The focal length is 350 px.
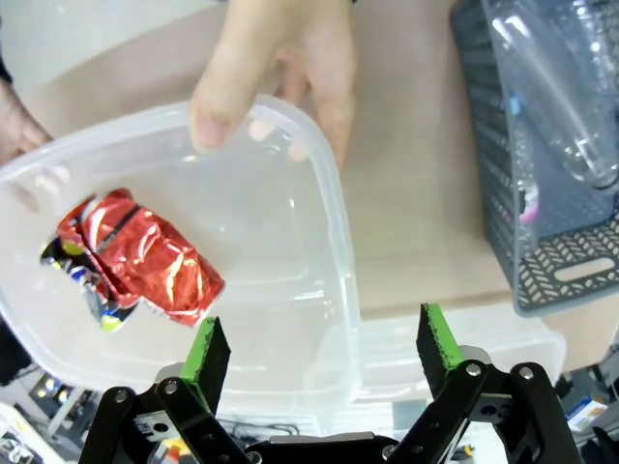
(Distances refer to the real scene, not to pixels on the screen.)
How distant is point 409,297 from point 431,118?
220mm

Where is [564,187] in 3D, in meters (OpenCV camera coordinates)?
(0.302, -0.063, 0.338)

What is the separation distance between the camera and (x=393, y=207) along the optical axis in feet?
1.24

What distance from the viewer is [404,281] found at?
1.378 feet

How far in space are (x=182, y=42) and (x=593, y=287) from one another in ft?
1.64

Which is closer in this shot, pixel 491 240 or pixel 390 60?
pixel 390 60

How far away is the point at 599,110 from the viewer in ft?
0.95

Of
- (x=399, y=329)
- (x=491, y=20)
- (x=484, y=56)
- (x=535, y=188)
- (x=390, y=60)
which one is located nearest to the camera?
(x=491, y=20)

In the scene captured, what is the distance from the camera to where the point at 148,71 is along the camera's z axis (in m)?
0.33

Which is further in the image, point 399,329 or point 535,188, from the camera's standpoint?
point 399,329

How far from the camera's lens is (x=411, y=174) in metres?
0.36

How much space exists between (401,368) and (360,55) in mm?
423

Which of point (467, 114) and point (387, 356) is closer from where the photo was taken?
point (467, 114)

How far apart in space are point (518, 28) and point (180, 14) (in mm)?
356

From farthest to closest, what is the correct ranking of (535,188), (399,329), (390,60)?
(399,329)
(535,188)
(390,60)

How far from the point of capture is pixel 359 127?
0.34 m

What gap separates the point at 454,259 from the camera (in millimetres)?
399

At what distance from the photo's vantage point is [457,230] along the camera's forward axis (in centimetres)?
38.1

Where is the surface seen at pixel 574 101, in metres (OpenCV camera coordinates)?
(0.295, -0.155, 0.291)

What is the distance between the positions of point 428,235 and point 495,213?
94 millimetres

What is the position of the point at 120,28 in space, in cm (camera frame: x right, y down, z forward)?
(-22.0, -24.5, 31.3)

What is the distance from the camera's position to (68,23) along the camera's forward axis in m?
0.31

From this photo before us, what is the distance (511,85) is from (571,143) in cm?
10.4
